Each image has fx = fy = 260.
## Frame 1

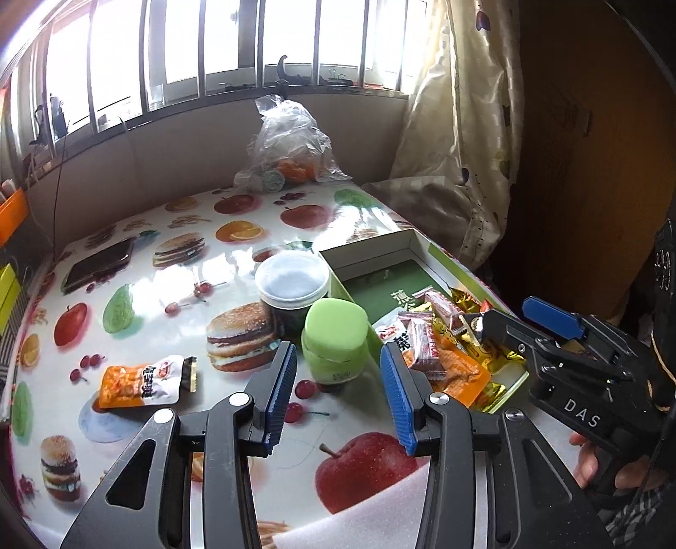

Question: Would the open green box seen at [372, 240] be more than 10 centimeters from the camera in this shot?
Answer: yes

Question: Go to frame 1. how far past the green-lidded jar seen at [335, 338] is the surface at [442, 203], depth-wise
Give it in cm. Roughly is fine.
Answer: 45 centimeters

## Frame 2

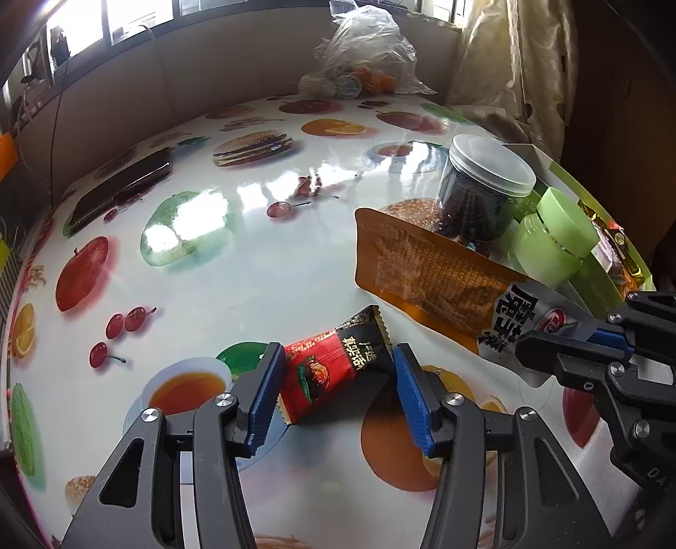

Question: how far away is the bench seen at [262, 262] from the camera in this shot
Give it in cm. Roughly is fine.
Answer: 16 centimeters

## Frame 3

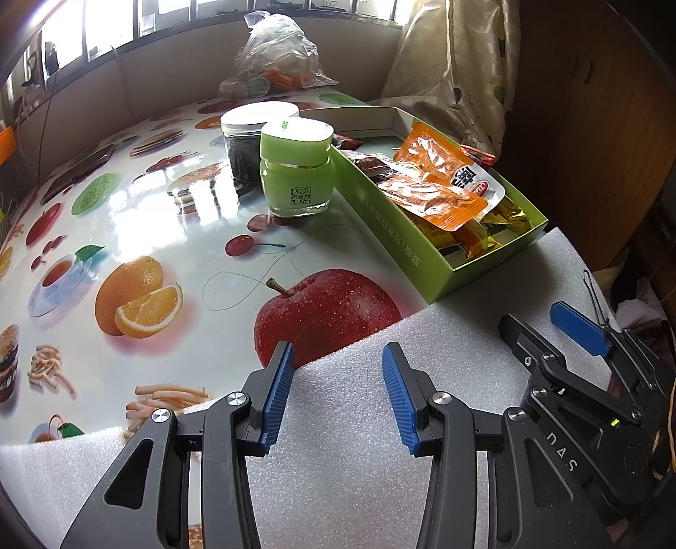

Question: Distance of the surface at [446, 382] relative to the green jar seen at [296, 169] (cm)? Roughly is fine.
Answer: 15 centimeters

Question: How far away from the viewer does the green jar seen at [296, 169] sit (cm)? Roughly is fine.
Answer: 15 centimeters

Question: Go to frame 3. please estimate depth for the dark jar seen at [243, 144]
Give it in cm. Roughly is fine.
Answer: 18 centimeters

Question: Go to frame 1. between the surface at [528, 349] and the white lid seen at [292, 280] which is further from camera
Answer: the white lid seen at [292, 280]

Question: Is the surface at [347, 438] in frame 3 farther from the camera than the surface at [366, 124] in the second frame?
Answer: no

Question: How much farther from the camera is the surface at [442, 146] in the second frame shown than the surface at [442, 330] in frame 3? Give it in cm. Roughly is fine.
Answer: 13 centimeters

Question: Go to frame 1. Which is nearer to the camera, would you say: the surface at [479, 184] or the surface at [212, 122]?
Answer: the surface at [212, 122]

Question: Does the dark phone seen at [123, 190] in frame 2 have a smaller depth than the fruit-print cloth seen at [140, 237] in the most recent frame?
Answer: no

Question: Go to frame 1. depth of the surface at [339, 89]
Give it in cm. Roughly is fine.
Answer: 55 centimeters

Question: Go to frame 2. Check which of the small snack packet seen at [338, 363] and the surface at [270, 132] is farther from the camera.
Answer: the surface at [270, 132]

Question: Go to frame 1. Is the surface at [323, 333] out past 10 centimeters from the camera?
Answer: yes

